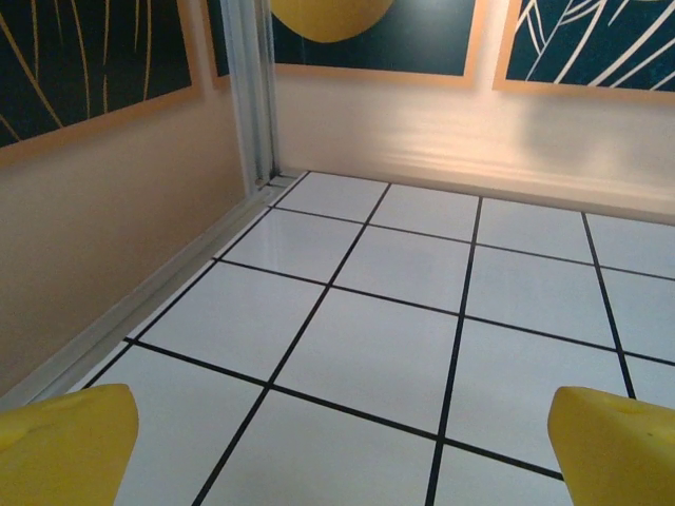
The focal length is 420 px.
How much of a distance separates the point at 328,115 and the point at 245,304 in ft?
0.938

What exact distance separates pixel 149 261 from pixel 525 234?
1.128 feet

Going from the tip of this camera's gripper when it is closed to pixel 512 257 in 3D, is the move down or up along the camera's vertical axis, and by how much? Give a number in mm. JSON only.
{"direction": "up", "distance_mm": 32}

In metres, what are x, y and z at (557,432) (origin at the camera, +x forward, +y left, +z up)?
(0.092, -0.049, -0.039)

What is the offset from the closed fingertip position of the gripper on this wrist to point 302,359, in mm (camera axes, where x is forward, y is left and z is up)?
(164, 22, -30)

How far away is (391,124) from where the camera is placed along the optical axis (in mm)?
476

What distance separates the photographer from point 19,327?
26.9 cm

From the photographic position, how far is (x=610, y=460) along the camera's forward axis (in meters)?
0.075

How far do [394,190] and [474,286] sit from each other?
0.176m

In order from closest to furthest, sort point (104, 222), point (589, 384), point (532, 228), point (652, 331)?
point (589, 384) → point (652, 331) → point (104, 222) → point (532, 228)

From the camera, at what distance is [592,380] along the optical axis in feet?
0.804

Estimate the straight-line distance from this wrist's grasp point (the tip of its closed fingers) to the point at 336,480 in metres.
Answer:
0.125

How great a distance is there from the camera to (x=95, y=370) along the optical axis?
0.251 metres

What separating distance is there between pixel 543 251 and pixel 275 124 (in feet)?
1.126

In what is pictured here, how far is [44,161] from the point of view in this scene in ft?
0.922

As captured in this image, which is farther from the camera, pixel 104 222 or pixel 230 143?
pixel 230 143

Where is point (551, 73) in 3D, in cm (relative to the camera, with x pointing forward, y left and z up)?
(40.0, -20.8, 17.6)

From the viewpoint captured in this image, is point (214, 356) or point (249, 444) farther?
point (214, 356)

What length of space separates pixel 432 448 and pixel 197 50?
0.407 metres

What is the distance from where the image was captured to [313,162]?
0.533 m

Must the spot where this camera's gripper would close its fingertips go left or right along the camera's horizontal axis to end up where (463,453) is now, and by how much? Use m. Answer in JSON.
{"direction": "right", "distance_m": 0.062}

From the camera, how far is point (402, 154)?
19.25 inches

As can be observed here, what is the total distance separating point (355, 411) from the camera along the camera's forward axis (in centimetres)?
22.7

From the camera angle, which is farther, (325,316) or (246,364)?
(325,316)

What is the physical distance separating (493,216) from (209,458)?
32.9cm

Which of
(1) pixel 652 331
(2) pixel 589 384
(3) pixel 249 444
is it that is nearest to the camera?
(3) pixel 249 444

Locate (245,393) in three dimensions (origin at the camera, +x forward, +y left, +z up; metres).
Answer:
(0.237, 0.051, -0.079)
